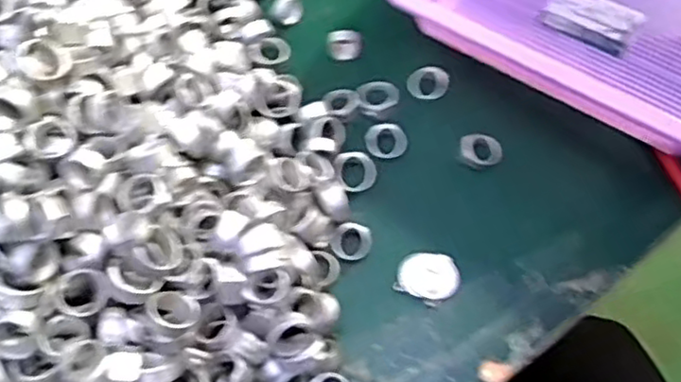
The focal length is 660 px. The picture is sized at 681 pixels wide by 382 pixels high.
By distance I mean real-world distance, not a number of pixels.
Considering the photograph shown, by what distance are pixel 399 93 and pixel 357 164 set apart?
0.065 metres

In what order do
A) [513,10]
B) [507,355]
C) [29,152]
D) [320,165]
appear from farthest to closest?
[513,10] > [320,165] > [507,355] > [29,152]

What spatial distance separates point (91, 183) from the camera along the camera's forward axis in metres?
0.381

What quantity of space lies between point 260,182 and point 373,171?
81 millimetres

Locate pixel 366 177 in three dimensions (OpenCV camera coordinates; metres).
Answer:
(0.018, -0.010, 0.464)

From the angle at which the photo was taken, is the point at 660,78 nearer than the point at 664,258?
Yes

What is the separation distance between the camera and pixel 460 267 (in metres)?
0.440

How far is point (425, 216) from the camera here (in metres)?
0.453

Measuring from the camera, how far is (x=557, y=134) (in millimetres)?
478

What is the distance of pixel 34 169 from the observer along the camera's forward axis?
14.73 inches

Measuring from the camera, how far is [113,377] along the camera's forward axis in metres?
0.343

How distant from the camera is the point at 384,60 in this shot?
1.705 feet

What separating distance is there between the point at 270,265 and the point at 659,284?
1020 millimetres

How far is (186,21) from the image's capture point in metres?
0.499

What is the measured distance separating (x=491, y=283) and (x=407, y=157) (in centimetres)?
10.5

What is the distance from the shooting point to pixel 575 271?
44.0cm

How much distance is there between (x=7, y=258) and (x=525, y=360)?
1.002 feet

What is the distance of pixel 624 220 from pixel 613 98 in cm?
9.5

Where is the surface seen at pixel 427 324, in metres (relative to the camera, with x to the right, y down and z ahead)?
(0.057, 0.086, 0.429)

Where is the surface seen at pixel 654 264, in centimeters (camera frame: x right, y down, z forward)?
(56.9, 13.3, 120.2)

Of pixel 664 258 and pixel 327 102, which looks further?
pixel 664 258

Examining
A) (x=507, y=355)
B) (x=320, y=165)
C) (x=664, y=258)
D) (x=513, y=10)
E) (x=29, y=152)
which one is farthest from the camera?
(x=664, y=258)

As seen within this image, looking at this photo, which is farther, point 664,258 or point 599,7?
point 664,258
